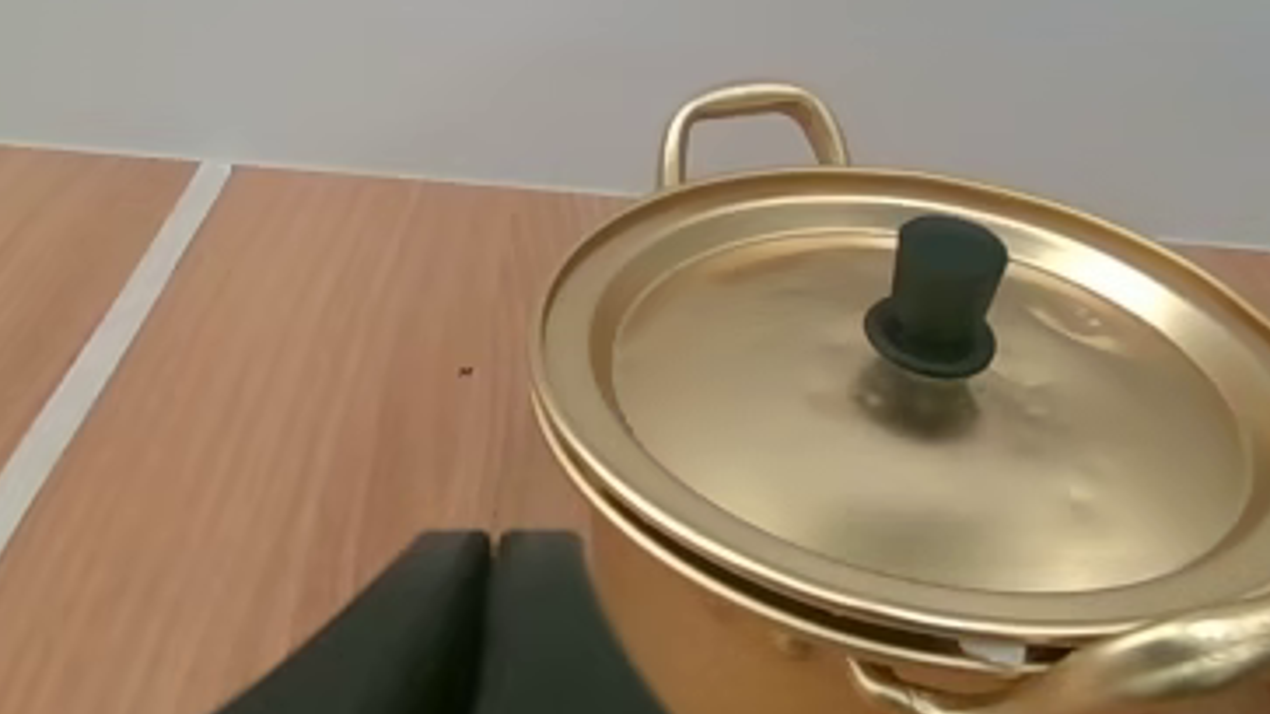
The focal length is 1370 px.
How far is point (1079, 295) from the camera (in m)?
0.326
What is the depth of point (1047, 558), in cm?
23.8
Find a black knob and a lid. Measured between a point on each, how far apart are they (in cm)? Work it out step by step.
Black knob: at (928, 330), depth ≈ 27.7 cm
Lid: at (781, 365), depth ≈ 28.3 cm
Gap in the image plane ≈ 3.0 cm
Depth gap = 28.3 − 27.7 = 0.6 cm
Distance = √(gap in the image plane² + depth gap²) = √(3.0² + 0.6²) = 3.1 cm
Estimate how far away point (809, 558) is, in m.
0.235
